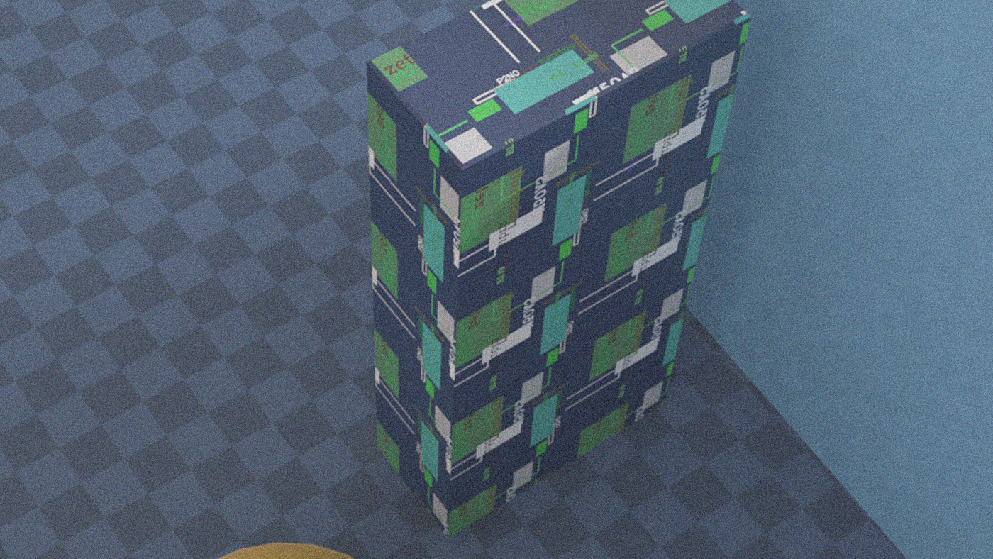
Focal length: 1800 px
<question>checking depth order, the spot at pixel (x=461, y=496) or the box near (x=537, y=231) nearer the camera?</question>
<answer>The box near (x=537, y=231).</answer>
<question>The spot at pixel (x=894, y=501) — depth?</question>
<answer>54.1 centimetres.</answer>
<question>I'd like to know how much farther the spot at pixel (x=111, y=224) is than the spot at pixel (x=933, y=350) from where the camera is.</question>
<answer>12.6 centimetres.</answer>
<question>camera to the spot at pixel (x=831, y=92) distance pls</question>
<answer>47.2 centimetres.</answer>
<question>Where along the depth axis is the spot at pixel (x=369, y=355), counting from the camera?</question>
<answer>58.5 centimetres.</answer>
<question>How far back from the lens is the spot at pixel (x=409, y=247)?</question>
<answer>45.4 centimetres.</answer>
